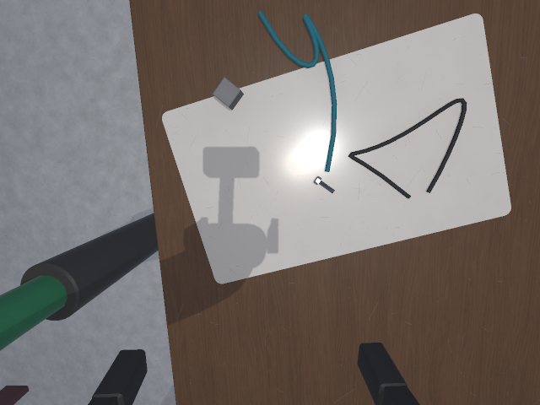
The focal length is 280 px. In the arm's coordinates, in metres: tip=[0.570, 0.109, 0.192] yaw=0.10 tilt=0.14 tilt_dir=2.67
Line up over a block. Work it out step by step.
Block: at (228, 93)
Where the gripper would land: (279, 203)
Offset right in the image ≈ -0.063 m
Offset up in the image ≈ 0.137 m
Image right, in the arm's axes = (cos(yaw), sin(yaw)) = (cos(0.10), sin(0.10)) = (0.995, 0.100)
Image up, in the arm's axes = (-sin(yaw), cos(yaw)) = (-0.100, 0.995)
Move = offset right × image right + offset up × image up = -0.063 × (0.995, 0.100) + 0.137 × (-0.100, 0.995) = (-0.076, 0.130) m
New position = tip + move = (0.570, 0.109) + (-0.076, 0.130) = (0.494, 0.239) m
Distance to move = √((-0.076)² + 0.130²) = 0.151 m
Lined up before the move (within 0.02 m)? 0.151 ≥ 0.02, so no
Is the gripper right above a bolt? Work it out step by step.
Bolt: at (324, 185)
Where the gripper would land: (279, 203)
Offset right in the image ≈ 0.059 m
Offset up in the image ≈ 0.027 m
Image right, in the arm's axes = (cos(yaw), sin(yaw)) = (cos(0.10), sin(0.10)) = (0.995, 0.100)
Image up, in the arm's axes = (-sin(yaw), cos(yaw)) = (-0.100, 0.995)
Move = offset right × image right + offset up × image up = 0.059 × (0.995, 0.100) + 0.027 × (-0.100, 0.995) = (0.056, 0.033) m
New position = tip + move = (0.570, 0.109) + (0.056, 0.033) = (0.626, 0.142) m
Distance to move = √(0.056² + 0.033²) = 0.065 m
Lined up (within 0.02 m)? 0.065 ≥ 0.02, so no
